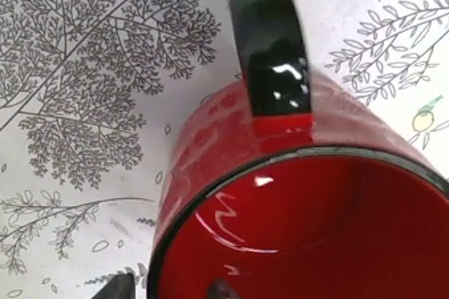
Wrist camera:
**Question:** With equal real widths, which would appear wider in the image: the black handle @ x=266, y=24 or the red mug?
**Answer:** the black handle

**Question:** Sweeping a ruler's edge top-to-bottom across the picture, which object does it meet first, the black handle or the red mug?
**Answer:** the black handle

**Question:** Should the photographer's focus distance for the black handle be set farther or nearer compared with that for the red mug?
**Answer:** nearer

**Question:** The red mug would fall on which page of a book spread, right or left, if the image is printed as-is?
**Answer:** right

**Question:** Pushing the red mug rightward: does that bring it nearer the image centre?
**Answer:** no

